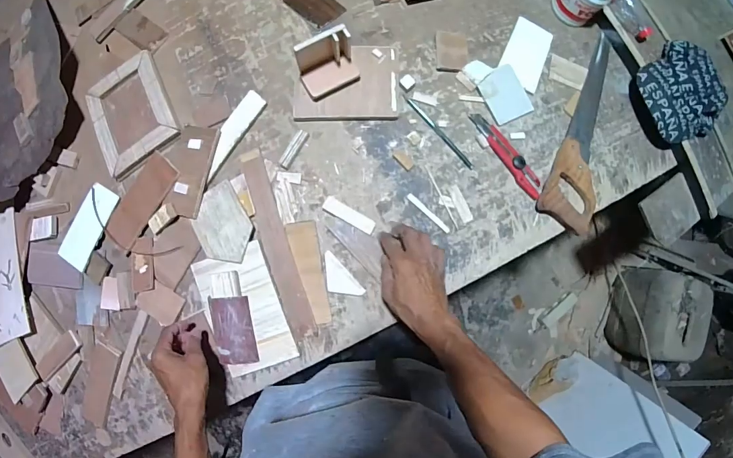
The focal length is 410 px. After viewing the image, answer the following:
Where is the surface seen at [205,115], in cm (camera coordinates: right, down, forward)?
(-26.3, -19.0, 62.4)

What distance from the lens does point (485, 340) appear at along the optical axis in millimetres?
1429

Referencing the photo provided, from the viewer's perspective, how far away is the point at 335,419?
1.125ft

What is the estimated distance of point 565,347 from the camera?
142.8cm

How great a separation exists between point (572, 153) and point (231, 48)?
605mm

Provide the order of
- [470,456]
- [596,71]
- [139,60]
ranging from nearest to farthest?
[470,456], [139,60], [596,71]

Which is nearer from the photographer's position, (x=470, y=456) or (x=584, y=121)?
(x=470, y=456)

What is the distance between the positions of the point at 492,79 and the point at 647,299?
3.421 feet

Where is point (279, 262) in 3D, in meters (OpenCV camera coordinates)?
(-0.131, 0.049, 0.609)

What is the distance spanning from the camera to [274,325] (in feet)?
1.941

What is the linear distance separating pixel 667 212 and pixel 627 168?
0.142 metres

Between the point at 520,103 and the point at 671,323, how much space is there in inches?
37.75

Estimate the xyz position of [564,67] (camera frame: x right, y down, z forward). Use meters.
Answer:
(0.358, -0.309, 0.660)

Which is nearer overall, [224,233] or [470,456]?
[470,456]

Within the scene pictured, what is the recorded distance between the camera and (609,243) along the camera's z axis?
4.745 feet

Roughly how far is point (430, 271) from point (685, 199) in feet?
1.990

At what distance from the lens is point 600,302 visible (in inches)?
55.12

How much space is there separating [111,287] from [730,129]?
132.5cm

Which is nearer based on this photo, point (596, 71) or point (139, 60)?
point (139, 60)

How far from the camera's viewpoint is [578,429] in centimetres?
110.3

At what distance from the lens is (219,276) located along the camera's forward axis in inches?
22.85

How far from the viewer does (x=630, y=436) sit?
3.067ft

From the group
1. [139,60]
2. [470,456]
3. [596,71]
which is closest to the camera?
[470,456]
